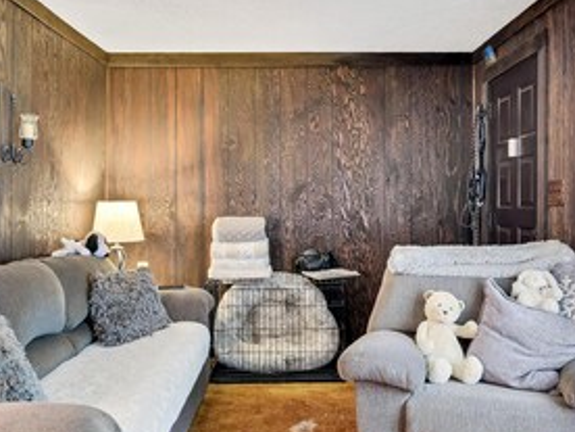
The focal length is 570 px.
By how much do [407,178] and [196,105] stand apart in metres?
1.77

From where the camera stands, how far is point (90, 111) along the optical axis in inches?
164

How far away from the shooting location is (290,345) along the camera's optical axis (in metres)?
3.93

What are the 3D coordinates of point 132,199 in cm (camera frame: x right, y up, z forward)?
(-123, 14, 452)

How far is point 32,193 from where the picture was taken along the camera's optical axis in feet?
10.9

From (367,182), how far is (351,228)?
0.39 meters

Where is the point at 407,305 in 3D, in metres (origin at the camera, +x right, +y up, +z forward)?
(0.57, -0.42, 2.69)

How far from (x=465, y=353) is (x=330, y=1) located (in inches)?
80.4

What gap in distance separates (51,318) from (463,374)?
182cm

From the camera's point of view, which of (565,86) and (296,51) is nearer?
(565,86)

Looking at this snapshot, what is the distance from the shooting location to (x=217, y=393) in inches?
146

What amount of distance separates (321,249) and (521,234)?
1.51 metres

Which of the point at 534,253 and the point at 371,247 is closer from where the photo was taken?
the point at 534,253

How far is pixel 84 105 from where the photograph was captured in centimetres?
406

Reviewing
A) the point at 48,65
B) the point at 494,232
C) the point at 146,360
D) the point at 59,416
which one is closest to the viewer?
the point at 59,416

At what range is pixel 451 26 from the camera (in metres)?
3.78

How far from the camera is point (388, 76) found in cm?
451

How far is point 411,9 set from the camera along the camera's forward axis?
3395 mm

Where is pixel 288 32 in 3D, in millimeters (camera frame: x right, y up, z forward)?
(9, 1254, 3834)

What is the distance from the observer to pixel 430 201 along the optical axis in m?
4.54

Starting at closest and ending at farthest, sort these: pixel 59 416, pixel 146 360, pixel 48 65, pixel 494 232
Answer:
pixel 59 416, pixel 146 360, pixel 48 65, pixel 494 232

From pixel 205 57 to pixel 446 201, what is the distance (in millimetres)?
2223

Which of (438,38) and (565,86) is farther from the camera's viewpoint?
(438,38)
